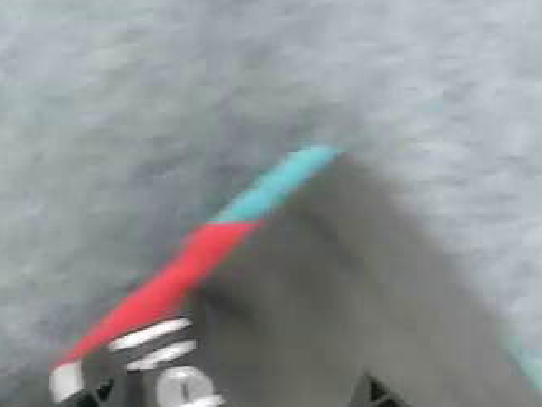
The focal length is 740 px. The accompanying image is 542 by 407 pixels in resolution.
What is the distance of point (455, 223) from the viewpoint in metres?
0.281

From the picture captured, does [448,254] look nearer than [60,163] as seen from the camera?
No

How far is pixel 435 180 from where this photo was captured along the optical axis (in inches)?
11.09

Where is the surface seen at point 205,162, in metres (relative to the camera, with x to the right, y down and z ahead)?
(-0.022, -0.014, 0.251)

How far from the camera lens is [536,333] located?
0.284m

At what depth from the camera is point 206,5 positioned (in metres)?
0.263

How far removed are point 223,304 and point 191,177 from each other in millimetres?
55

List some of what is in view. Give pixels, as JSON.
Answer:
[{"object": "dark shirt", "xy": [345, 289]}]

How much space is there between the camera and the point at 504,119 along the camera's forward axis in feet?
0.980

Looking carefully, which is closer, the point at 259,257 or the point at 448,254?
the point at 259,257

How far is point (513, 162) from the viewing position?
0.295 m

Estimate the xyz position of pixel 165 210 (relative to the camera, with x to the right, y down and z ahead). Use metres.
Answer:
(-0.034, 0.002, 0.242)

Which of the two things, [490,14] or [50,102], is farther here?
[490,14]

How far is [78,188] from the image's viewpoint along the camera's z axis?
9.17 inches

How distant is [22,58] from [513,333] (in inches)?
7.76

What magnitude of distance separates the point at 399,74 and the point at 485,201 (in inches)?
2.24

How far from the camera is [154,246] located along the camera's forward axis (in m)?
0.238

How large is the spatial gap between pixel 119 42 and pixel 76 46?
0.014 m
